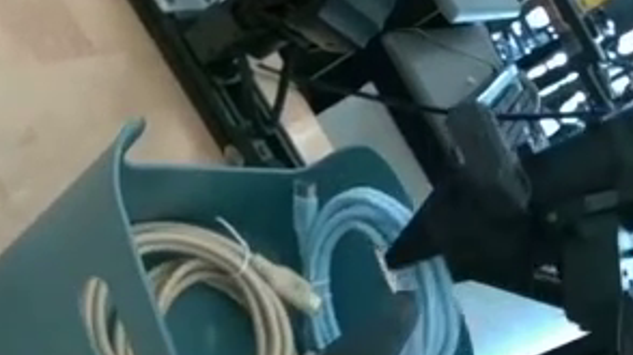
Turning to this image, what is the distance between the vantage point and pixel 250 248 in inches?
18.96

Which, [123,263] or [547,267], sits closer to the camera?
[123,263]

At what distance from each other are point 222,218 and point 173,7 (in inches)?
7.86

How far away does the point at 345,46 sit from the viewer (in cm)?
55.5

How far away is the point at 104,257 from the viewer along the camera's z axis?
28.9cm

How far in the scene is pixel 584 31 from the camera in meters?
3.17

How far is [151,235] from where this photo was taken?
1.354ft

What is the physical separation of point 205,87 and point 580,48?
9.837 feet

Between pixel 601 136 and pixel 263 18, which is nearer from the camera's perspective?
pixel 601 136

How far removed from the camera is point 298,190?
474 mm

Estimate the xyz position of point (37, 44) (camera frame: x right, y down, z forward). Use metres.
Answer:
(-0.168, -0.082, 0.473)

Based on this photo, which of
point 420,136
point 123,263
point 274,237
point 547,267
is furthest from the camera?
point 420,136

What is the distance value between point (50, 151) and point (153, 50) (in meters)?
0.15

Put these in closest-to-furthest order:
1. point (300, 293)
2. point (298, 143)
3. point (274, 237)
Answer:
1. point (300, 293)
2. point (274, 237)
3. point (298, 143)

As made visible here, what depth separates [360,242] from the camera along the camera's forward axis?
1.599ft

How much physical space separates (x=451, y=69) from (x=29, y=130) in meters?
0.66

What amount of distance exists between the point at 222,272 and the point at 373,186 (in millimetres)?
112

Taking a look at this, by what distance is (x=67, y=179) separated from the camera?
17.31 inches

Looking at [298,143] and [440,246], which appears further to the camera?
[298,143]

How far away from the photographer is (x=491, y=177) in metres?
0.33

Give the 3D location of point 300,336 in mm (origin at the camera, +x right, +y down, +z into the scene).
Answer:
(-9, 103, 458)

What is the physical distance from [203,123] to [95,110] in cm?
10.2

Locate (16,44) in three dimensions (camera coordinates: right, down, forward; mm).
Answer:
(-175, -79, 458)
